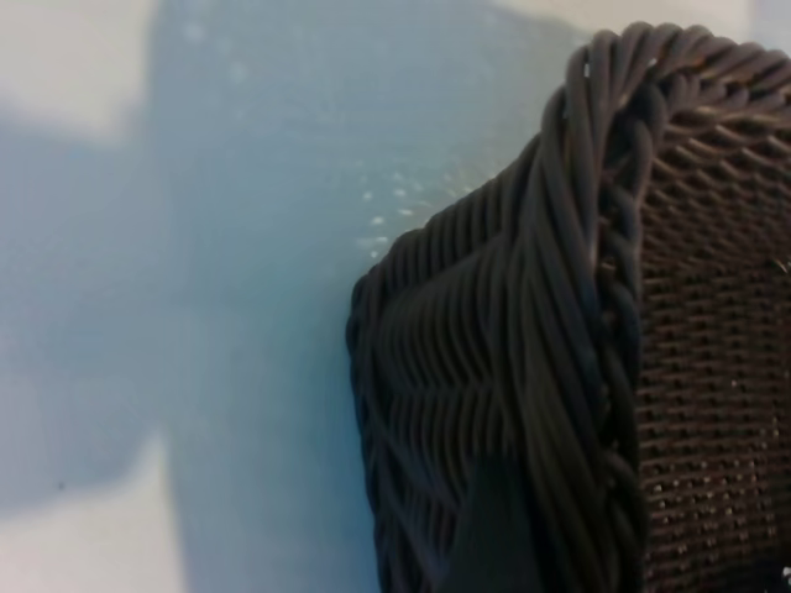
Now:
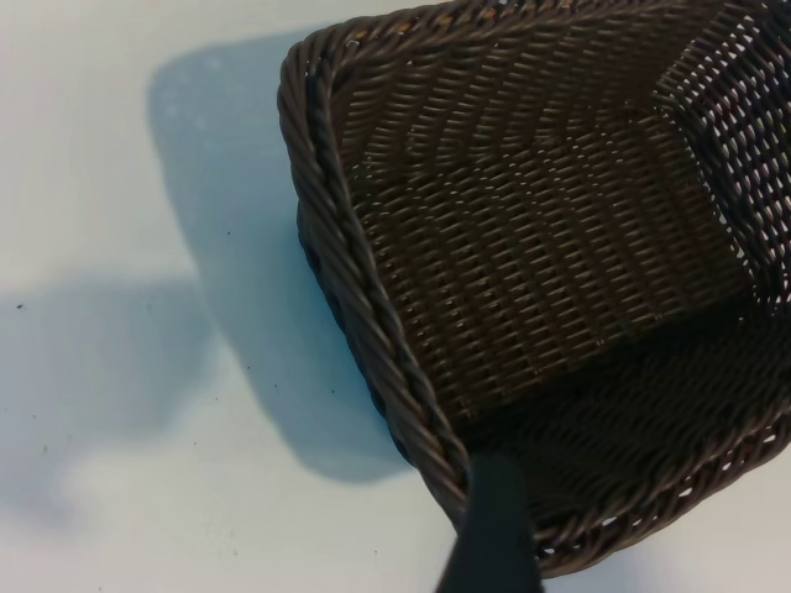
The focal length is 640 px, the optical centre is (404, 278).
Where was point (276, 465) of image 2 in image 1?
out of view
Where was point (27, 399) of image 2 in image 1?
out of view
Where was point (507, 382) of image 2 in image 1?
out of view
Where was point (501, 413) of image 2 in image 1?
out of view
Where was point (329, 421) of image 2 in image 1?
out of view
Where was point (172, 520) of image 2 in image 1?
out of view
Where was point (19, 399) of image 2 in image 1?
out of view
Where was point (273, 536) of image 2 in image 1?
out of view
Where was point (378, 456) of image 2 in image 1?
out of view
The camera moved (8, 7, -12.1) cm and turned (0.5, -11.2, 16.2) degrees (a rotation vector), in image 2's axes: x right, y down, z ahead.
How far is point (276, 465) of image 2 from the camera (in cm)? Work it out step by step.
Match in image 1: out of view, so can't triangulate
Depth by eye ≈ 31.5 cm
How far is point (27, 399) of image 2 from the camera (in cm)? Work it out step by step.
Match in image 1: out of view, so can't triangulate
Depth by eye ≈ 28.5 cm
